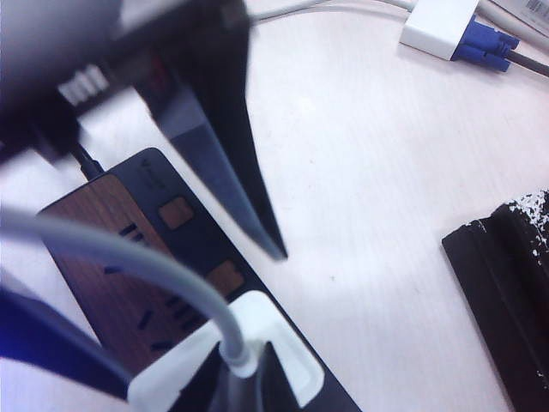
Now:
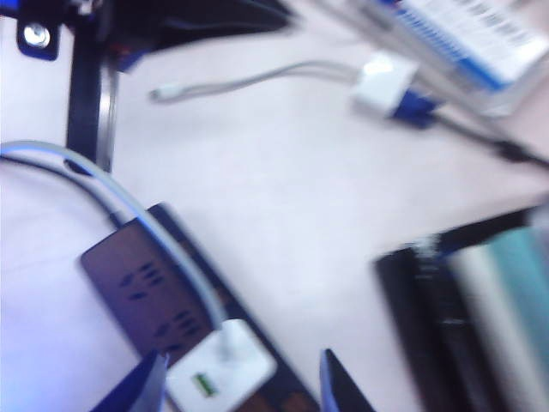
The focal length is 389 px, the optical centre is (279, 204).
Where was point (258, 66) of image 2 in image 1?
out of view
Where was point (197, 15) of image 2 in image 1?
moved
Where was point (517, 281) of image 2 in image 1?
out of view
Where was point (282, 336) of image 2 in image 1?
[319, 336]
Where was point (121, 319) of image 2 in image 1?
[86, 303]
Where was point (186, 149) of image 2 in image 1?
hidden
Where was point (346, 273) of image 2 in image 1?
[411, 250]
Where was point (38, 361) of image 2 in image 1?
out of view
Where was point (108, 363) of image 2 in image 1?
hidden
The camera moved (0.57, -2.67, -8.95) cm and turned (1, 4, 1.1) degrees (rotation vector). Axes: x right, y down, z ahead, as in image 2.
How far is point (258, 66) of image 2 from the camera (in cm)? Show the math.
Match in image 1: out of view, so can't triangulate
Estimated depth ≈ 39.2 cm
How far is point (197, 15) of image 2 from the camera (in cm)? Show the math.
Match in image 1: it moved, so can't triangulate
Estimated depth ≈ 17.4 cm
